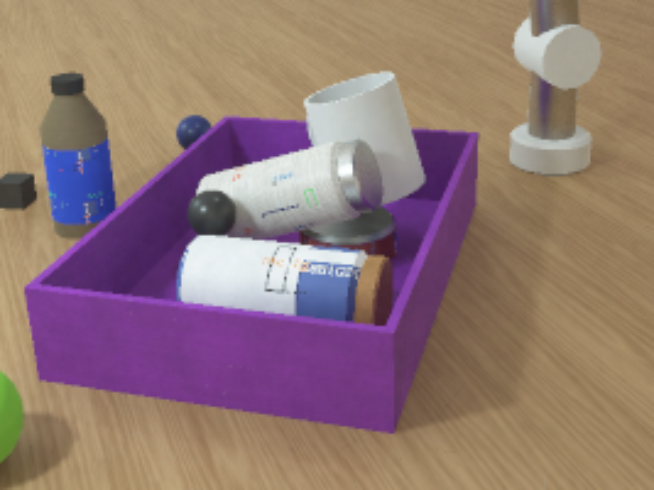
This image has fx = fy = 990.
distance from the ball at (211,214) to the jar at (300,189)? 7.2 centimeters
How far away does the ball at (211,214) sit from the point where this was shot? 77.6 centimeters
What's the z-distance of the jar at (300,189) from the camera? 78.5 centimeters
